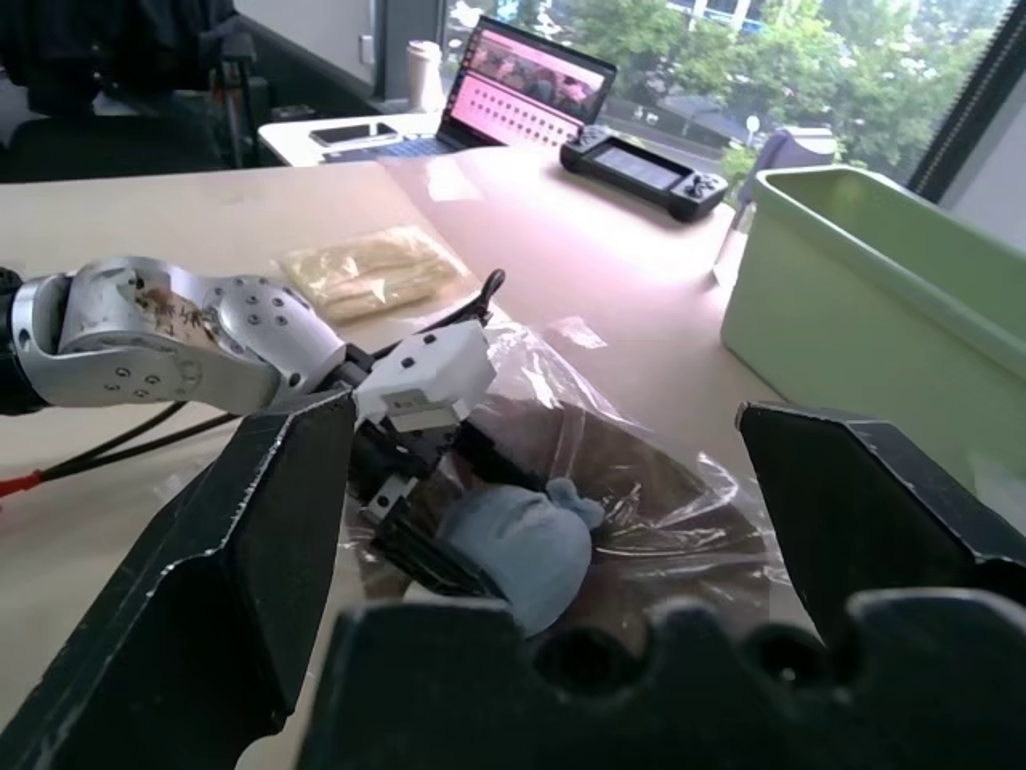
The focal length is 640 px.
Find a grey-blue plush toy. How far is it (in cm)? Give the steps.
Position in the image: (529, 538)
Opposite edges: (488, 488), (579, 587)
Size in the image = √((579 - 488)² + (587 - 488)²) = 134 px
Physical size ≈ 6.2 cm
Distance = focal length × physical size / size in the image = 640 × 6.2 / 134 = 29.6 cm
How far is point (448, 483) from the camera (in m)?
0.32
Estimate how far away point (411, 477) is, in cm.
26.5
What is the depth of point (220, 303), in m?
0.27
